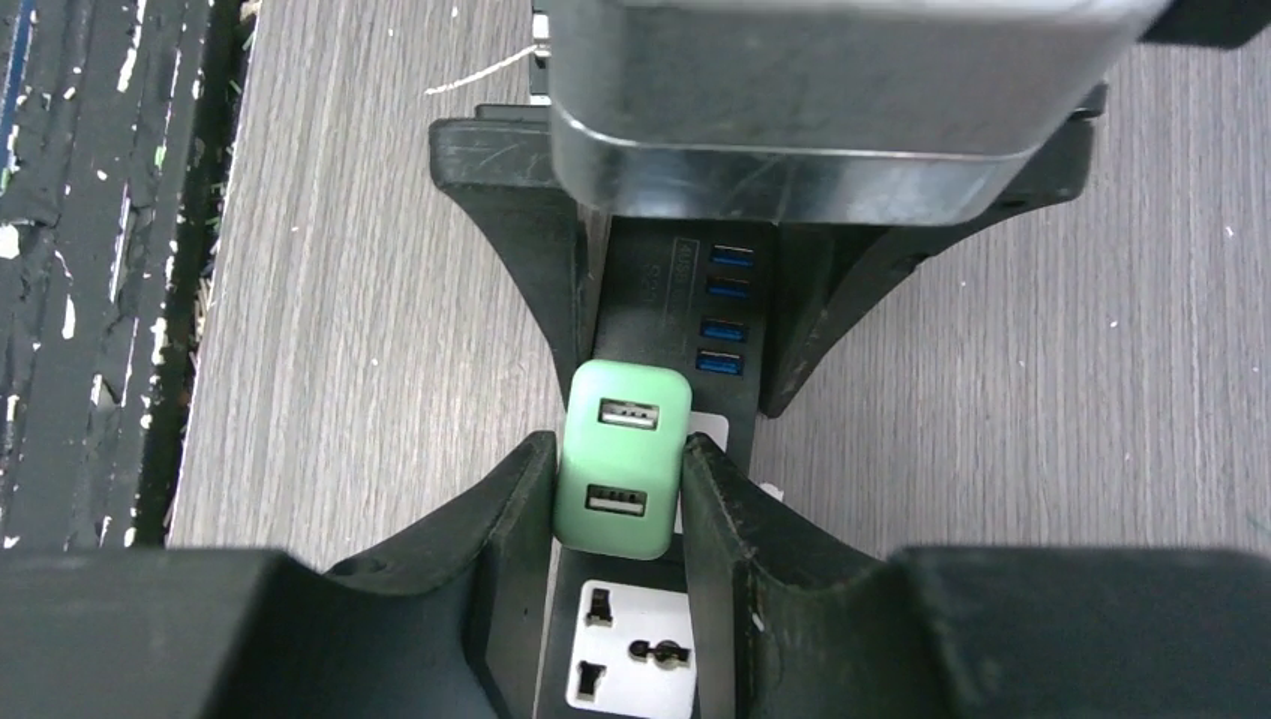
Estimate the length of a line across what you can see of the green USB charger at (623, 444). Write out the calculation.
Real size ≈ 3.9 cm
Endpoints: (608, 554), (635, 366)
Size in pixels = √((635 − 608)² + (554 − 366)²) = 190 px
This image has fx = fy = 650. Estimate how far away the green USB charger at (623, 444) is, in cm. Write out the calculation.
Distance = focal length × real size / size in pixels = 650 × 3.9 / 190 = 13.3 cm
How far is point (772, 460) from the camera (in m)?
0.21
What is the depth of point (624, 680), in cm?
17.0
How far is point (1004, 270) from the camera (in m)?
0.22
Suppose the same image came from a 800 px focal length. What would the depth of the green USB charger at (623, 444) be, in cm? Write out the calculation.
Distance = focal length × real size / size in pixels = 800 × 3.9 / 190 = 16.4 cm
